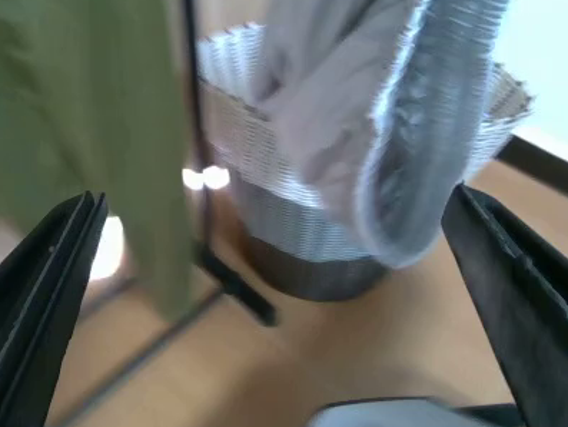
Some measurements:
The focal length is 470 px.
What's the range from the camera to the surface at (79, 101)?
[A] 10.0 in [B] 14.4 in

B

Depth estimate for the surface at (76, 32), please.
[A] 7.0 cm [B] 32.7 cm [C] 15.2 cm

B

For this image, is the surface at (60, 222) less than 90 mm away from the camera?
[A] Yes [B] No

B

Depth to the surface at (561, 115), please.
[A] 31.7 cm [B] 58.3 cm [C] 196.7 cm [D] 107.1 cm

D

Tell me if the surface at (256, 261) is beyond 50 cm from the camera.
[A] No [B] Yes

B

